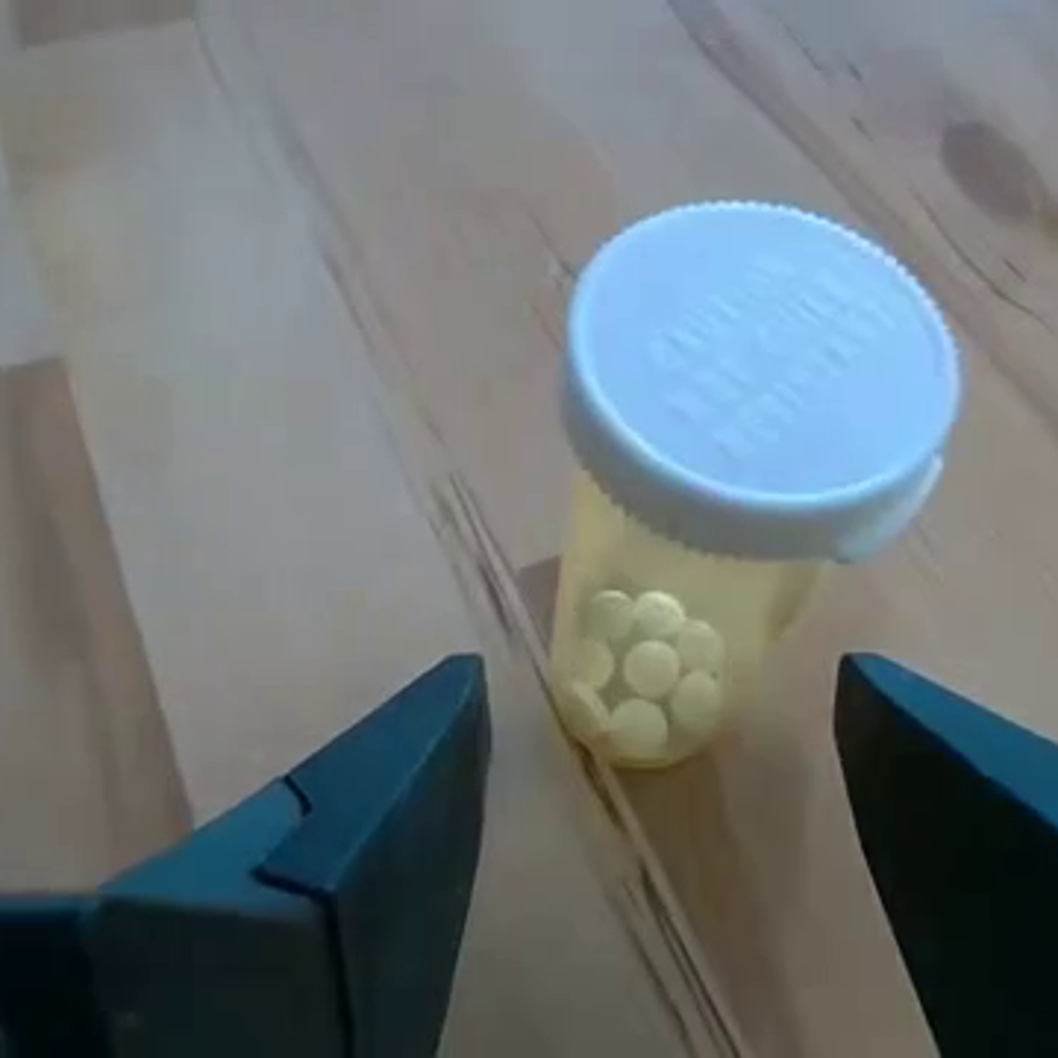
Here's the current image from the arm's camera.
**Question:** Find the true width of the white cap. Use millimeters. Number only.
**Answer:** 25

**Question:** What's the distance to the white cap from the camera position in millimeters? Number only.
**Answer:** 58

